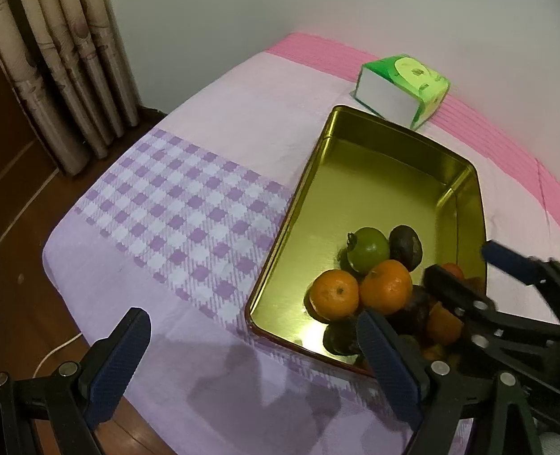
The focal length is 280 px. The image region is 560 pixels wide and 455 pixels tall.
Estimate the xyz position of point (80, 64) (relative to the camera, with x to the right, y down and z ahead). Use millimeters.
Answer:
(-652, -561, 626)

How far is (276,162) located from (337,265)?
123mm

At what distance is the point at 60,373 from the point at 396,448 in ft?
0.77

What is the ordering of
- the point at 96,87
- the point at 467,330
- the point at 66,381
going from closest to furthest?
the point at 66,381
the point at 467,330
the point at 96,87

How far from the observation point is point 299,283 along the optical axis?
22.0 cm

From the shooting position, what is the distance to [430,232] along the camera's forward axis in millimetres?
255

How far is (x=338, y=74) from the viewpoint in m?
0.39

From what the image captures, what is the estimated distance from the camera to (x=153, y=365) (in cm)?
17.4

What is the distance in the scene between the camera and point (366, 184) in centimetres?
27.6

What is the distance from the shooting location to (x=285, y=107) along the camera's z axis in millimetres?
332

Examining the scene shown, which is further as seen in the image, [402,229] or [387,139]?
[387,139]

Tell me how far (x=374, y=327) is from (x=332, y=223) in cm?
16.0

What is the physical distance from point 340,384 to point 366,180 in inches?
7.78

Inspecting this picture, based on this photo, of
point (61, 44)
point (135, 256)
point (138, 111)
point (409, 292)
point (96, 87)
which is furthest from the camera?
point (138, 111)

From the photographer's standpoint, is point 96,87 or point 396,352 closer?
point 396,352

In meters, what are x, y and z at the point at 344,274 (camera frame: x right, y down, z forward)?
(0.047, 0.034, 0.196)

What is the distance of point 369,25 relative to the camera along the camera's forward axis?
15.90 inches

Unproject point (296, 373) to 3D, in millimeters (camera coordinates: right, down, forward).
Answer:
(14, 108, 185)

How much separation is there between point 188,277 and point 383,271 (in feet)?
0.49

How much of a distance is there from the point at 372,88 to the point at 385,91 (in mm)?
21

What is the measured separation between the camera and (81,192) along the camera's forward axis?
33.96 inches

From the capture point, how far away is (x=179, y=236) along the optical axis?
0.758ft

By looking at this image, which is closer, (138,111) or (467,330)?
(467,330)
